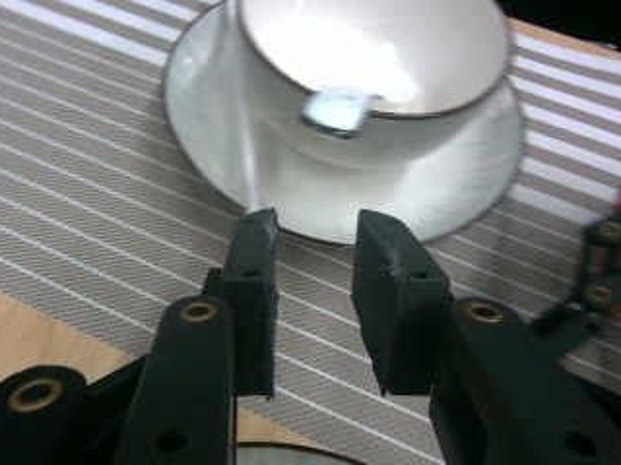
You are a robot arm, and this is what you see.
Tell me the distance between the camera and the point at (x=350, y=123).
=> The camera is 12.0 cm from the point at (x=350, y=123).
What depth would a depth sensor at the camera report for the point at (x=354, y=186)?
=> It's 21.1 cm away.
Tell me how far it is between the point at (x=507, y=26) and the point at (x=534, y=97).
=> I'd say 11.1 cm.
For this image, determine the depth of the point at (x=346, y=340).
=> It's 18.1 cm away.
Tell me how far into the scene the point at (x=507, y=26) sits, measured from the camera.
=> About 18.2 cm.
Tell me the distance between the camera and the point at (x=150, y=293).
=> Looks like 17.7 cm.
